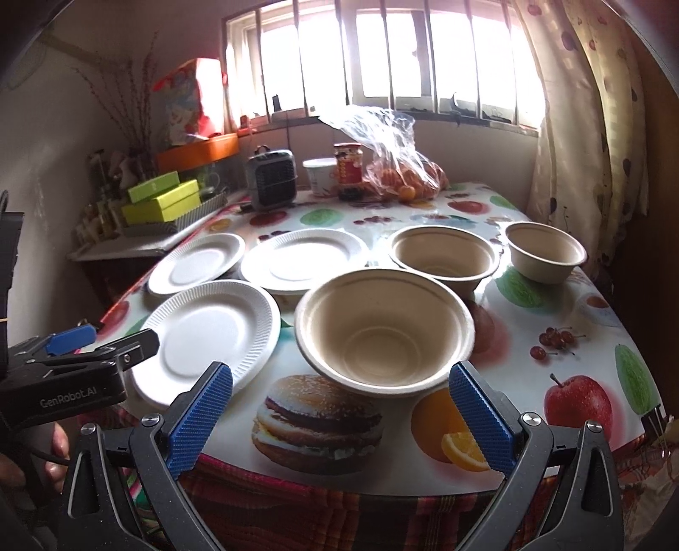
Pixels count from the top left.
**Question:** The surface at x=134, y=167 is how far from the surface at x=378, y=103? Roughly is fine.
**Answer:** It's about 97 centimetres.

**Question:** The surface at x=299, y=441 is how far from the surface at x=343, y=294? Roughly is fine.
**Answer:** It's about 13 centimetres.

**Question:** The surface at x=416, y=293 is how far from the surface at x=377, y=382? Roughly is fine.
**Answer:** It's about 8 centimetres.

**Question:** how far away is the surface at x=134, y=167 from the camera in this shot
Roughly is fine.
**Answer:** Somewhere near 73 centimetres.

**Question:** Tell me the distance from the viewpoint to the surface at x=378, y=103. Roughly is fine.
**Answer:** 71 centimetres from the camera.

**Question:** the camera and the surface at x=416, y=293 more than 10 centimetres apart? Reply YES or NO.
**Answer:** YES

